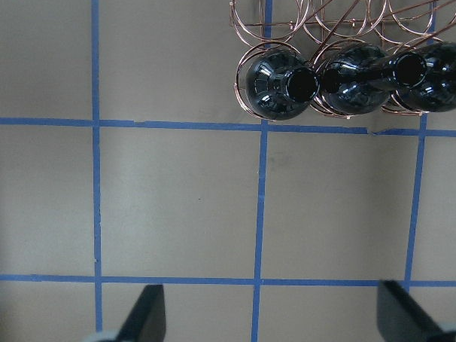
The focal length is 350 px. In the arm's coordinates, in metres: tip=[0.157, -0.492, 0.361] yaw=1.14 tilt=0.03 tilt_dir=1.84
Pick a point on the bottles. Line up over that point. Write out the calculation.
Bottles: at (281, 86)
Where the gripper would land: (245, 182)
Gap right in the image: about 0.021 m
Gap up in the image: about 0.108 m
Image right, in the arm's axes = (cos(yaw), sin(yaw)) = (cos(1.14), sin(1.14)) = (0.418, 0.909)
Image up, in the arm's axes = (-sin(yaw), cos(yaw)) = (-0.909, 0.418)
Move = gap right * image right + gap up * image up = 0.021 * (0.418, 0.909) + 0.108 * (-0.909, 0.418) = (-0.089, 0.064) m
New position = tip + move = (0.157, -0.492) + (-0.089, 0.064) = (0.068, -0.428) m
Length of the move = sqrt((-0.089)^2 + 0.064^2) = 0.110 m
Already lined up (within 0.02 m)? 0.110 >= 0.02, so no
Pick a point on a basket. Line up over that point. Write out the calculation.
Basket: at (262, 11)
Where the gripper would land: (245, 182)
Gap right in the image: about 0.026 m
Gap up in the image: about 0.244 m
Image right, in the arm's axes = (cos(yaw), sin(yaw)) = (cos(1.14), sin(1.14)) = (0.418, 0.909)
Image up, in the arm's axes = (-sin(yaw), cos(yaw)) = (-0.909, 0.418)
Move = gap right * image right + gap up * image up = 0.026 * (0.418, 0.909) + 0.244 * (-0.909, 0.418) = (-0.211, 0.126) m
New position = tip + move = (0.157, -0.492) + (-0.211, 0.126) = (-0.054, -0.366) m
Length of the move = sqrt((-0.211)^2 + 0.126^2) = 0.246 m
Already lined up (within 0.02 m)? 0.246 >= 0.02, so no
